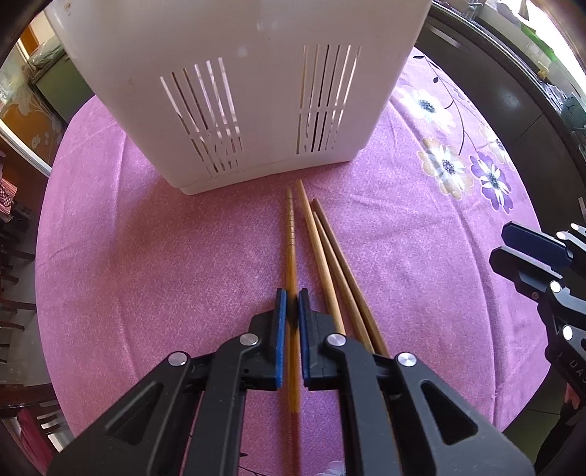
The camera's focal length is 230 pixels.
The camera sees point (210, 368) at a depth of 0.067m.
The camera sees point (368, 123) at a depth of 0.115m.
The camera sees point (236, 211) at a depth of 0.144m.
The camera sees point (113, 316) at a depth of 0.119m.
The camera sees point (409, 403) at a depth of 0.047m.
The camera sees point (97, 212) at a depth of 0.142m.
